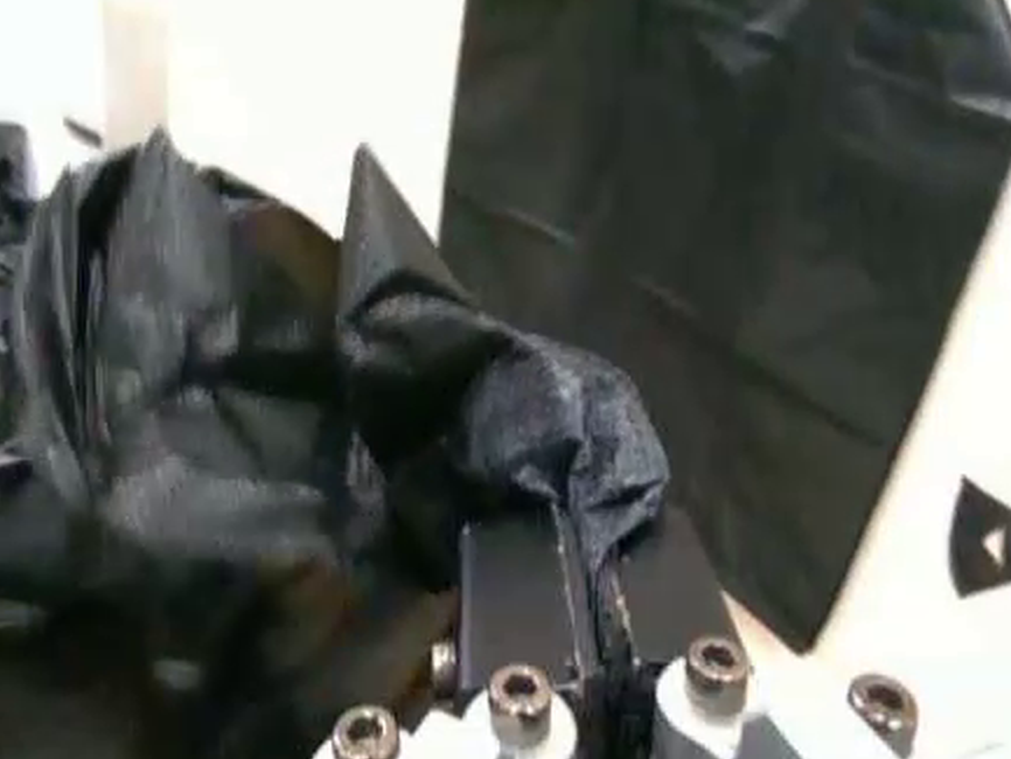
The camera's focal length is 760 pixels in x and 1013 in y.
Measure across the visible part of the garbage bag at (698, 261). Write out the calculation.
Real size ≈ 31.9 cm
Edges: (442, 231), (959, 292)
Apparent size = √((959 − 442)² + (292 − 231)²) = 521 px
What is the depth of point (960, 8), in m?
0.349
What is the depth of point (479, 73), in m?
0.492
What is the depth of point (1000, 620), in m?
0.417
